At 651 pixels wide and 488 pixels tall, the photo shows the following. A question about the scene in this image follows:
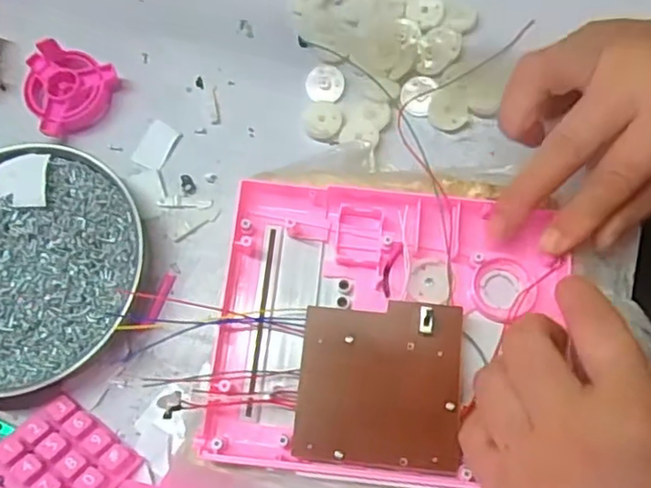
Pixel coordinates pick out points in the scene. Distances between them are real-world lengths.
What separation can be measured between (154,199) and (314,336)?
0.14 meters

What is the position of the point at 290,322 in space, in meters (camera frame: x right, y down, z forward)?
(-0.017, 0.037, 0.296)

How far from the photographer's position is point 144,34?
40.1cm

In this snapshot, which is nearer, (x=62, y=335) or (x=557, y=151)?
(x=557, y=151)

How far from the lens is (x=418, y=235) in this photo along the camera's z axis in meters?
0.31

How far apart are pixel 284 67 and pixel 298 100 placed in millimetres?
25

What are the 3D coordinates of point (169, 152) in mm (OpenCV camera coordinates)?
(-93, -55, 375)

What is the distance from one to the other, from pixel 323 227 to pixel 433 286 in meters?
0.06

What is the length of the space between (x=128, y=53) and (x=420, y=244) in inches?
8.85

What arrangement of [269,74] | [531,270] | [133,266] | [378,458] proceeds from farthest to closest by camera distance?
[269,74] → [133,266] → [531,270] → [378,458]

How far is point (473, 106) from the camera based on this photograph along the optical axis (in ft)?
1.20

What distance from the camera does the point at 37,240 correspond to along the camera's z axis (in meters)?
0.35

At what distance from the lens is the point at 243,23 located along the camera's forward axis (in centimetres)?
39.8

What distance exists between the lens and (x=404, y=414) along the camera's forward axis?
283mm

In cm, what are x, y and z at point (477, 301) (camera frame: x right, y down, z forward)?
(7.4, 2.8, 30.5)

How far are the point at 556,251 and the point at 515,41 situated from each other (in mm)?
158

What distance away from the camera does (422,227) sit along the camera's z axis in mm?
314

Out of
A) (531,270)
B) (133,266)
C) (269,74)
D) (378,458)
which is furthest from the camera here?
(269,74)

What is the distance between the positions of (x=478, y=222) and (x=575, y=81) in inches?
3.08

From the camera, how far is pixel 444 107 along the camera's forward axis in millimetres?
367

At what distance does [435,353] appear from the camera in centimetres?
29.0

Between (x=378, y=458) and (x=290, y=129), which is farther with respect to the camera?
(x=290, y=129)

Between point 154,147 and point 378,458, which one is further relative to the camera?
point 154,147
